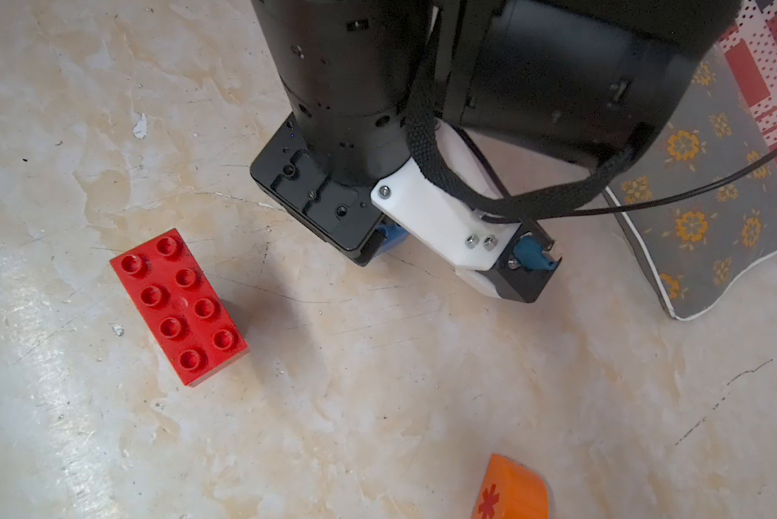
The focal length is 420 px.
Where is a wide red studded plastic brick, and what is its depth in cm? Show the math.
Position in the image: (174, 298)
Edges: (142, 244), (218, 370)
Size in the image = sqrt((218 - 142)**2 + (370 - 244)**2) = 147 px
Actual size ~ 6.6 cm
Distance from the camera = focal length * actual size / size in the image = 420 * 6.6 / 147 = 18.9 cm
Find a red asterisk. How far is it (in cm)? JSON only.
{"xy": [490, 495], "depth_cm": 29.0}
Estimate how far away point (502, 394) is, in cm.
32.2
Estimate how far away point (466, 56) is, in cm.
11.8
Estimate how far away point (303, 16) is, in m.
0.116
